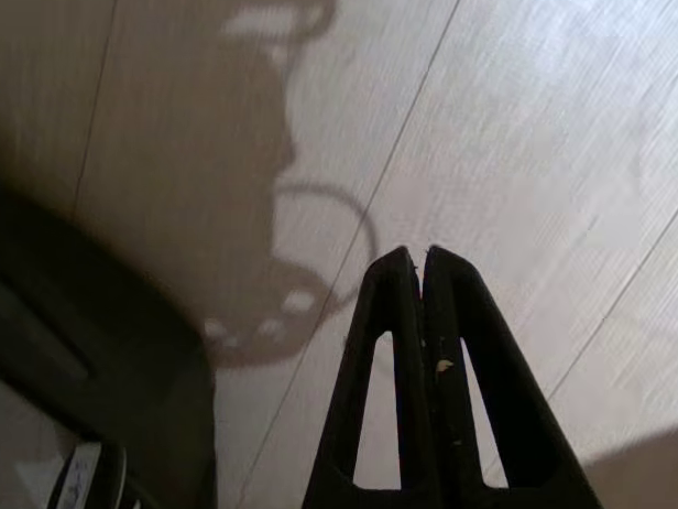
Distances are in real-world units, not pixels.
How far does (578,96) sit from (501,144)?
59 millimetres

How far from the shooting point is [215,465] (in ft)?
2.07

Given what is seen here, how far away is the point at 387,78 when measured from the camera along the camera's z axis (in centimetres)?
48.6

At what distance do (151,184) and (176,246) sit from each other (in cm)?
5.2

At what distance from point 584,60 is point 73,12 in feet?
1.11

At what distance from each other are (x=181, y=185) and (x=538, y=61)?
0.27 m

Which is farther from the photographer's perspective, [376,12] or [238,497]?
[238,497]

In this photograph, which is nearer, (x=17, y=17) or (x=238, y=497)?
(x=17, y=17)

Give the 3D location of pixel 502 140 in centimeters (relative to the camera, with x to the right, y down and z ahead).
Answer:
(11.4, -7.9, 49.8)

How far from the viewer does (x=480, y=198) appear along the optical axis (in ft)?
1.71

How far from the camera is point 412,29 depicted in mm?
469

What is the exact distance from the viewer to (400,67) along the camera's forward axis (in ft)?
1.58

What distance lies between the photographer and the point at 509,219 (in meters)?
0.53

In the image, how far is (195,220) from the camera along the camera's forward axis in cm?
55.0

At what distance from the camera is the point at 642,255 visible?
1.735 ft

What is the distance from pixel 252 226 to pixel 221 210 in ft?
0.08

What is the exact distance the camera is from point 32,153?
1.757 feet

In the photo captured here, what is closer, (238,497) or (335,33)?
(335,33)

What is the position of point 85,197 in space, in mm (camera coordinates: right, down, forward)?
(-191, -42, 549)

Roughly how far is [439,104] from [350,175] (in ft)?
0.27

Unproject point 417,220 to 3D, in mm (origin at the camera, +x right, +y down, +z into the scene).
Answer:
(59, -24, 534)
